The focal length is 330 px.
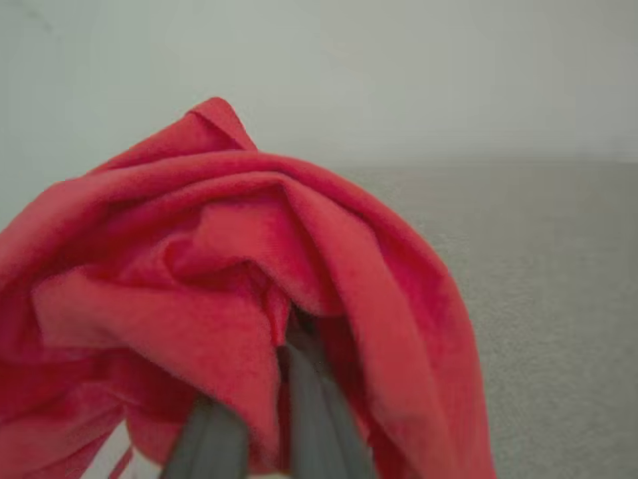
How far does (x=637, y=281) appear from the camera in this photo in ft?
0.840

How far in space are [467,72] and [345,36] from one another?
0.172 metres

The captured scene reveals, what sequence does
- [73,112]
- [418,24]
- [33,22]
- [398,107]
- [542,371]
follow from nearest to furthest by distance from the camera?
[542,371]
[33,22]
[73,112]
[418,24]
[398,107]

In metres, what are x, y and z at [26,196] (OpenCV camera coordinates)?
(-0.362, -0.056, 0.360)

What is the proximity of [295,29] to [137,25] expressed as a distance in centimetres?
15.3

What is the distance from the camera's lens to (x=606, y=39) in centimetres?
45.7

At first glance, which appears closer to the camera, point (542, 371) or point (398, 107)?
point (542, 371)

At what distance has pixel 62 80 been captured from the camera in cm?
29.9

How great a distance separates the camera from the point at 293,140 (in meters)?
0.431

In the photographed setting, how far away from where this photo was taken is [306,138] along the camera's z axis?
43.4cm

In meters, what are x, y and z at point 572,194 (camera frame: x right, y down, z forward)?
(0.242, -0.042, 0.340)

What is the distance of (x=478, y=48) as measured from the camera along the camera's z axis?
420 millimetres

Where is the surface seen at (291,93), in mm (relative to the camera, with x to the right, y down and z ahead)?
(-33, -169, 389)

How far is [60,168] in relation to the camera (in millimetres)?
354

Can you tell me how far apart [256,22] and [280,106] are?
0.290 feet

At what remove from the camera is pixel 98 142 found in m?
0.350

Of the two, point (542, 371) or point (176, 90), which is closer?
point (542, 371)

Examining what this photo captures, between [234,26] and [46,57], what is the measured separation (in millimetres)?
181

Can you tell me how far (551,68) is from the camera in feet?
1.523

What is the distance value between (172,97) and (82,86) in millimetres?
89

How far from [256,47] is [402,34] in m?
0.162

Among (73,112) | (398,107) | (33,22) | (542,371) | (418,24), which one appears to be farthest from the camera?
(398,107)
